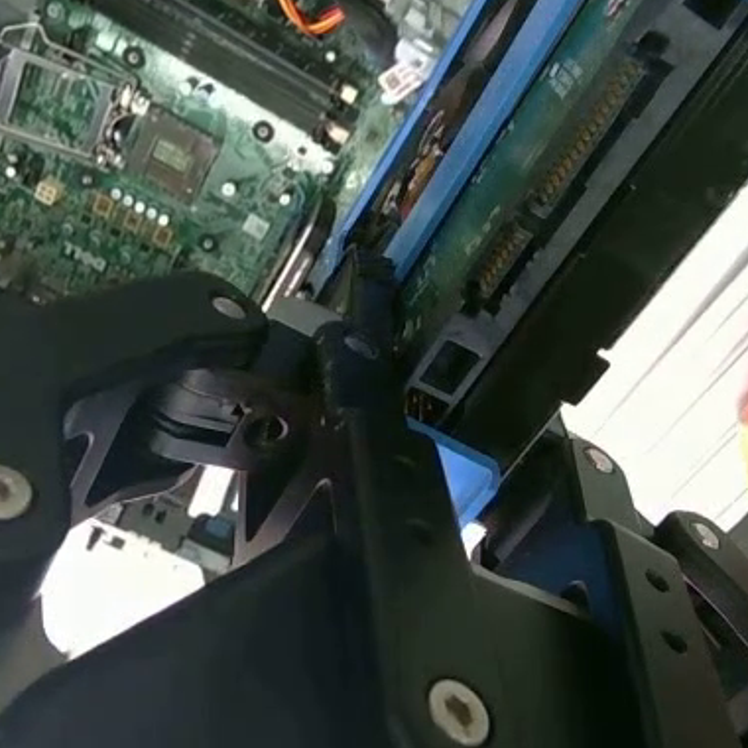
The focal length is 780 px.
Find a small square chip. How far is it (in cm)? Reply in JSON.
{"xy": [172, 154], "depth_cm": 42.6}
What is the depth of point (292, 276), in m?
0.38
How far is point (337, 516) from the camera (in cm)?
8.8
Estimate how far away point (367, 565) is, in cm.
7.7
